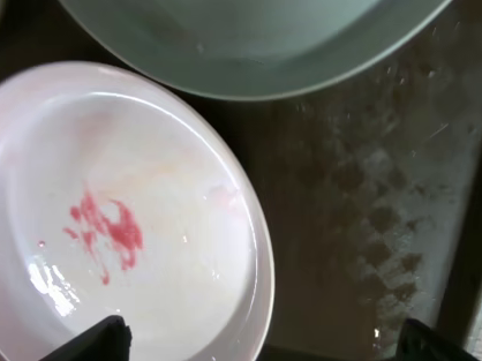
> I need to know whether the white plate located at x=104, y=217 is less than 10 centimeters from the hand's fingertips.
no
